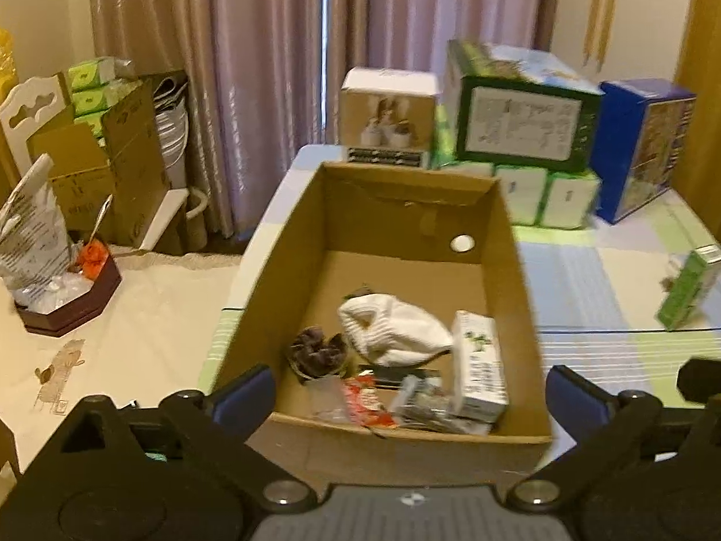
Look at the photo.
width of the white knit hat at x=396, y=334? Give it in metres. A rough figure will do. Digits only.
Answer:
0.07
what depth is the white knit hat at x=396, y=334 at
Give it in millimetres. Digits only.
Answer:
406
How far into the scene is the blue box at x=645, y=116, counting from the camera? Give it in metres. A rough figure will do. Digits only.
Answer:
0.56
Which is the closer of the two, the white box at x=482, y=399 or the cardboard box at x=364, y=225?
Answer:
white box
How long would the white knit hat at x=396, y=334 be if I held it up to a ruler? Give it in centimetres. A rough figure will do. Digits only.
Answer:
11
